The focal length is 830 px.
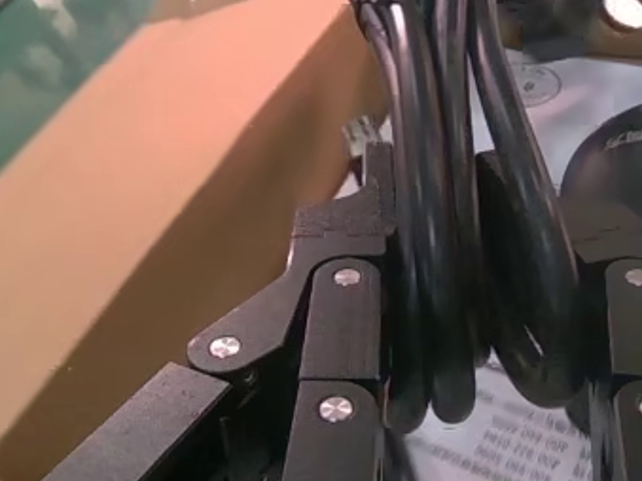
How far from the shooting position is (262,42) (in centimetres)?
34.6

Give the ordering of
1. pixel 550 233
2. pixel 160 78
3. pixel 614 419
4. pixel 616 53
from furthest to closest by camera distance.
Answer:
1. pixel 160 78
2. pixel 616 53
3. pixel 550 233
4. pixel 614 419

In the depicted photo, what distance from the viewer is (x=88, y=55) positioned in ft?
6.893

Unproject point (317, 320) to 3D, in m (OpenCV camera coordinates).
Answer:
(0.000, 0.011, 0.114)

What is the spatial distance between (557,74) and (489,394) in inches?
5.31

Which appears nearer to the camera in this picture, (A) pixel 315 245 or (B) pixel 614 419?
(B) pixel 614 419

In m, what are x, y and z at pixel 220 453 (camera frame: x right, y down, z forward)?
(-0.012, 0.026, 0.105)

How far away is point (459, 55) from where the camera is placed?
0.421 ft

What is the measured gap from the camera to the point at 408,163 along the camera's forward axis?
0.129 meters

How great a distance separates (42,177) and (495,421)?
0.259m

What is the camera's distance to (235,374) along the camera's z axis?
10.7 centimetres

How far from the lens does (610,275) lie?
0.117 metres

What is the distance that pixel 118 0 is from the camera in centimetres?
223.9

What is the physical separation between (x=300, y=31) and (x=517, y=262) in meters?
0.218

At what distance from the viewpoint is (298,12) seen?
0.341 meters

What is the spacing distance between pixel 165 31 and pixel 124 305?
238 mm

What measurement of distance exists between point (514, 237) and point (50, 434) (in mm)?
180

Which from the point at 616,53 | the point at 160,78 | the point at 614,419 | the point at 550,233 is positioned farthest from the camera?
the point at 160,78

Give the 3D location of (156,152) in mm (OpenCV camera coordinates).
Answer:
(-65, -36, 334)

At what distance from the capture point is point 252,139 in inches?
11.56

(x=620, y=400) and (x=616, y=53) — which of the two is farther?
(x=616, y=53)

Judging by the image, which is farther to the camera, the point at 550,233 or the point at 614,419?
the point at 550,233

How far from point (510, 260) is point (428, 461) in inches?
4.78
